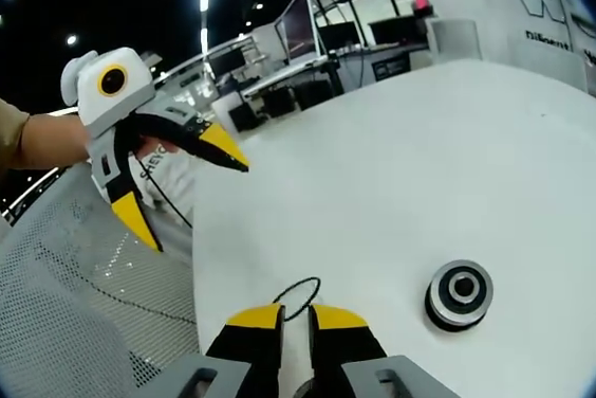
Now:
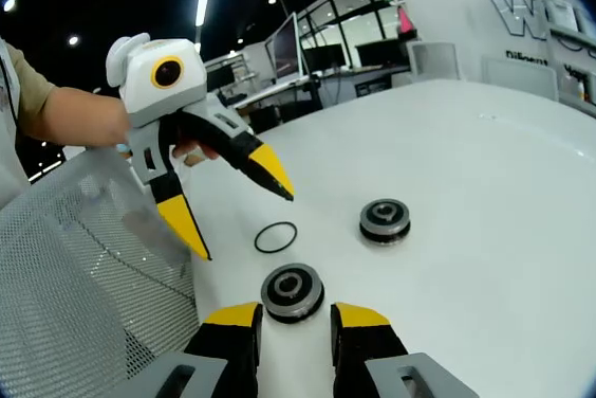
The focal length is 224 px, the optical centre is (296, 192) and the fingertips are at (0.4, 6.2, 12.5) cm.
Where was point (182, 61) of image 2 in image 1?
[124, 68]
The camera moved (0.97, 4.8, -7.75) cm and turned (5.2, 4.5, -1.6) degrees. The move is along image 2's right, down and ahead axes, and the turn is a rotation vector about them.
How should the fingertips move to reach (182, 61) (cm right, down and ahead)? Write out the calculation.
Match in image 1: (124, 68)
Lens distortion: too large to triangulate
Depth by eye: about 13.8 cm
Right of the camera: about -9.1 cm
Down from the camera: about -10.4 cm
Offset = (right, down, depth) - fingertips = (-9.1, -10.4, 13.8) - (0.4, 6.2, 12.5) = (-9.5, -16.6, 1.3) cm
Between the fingers? no
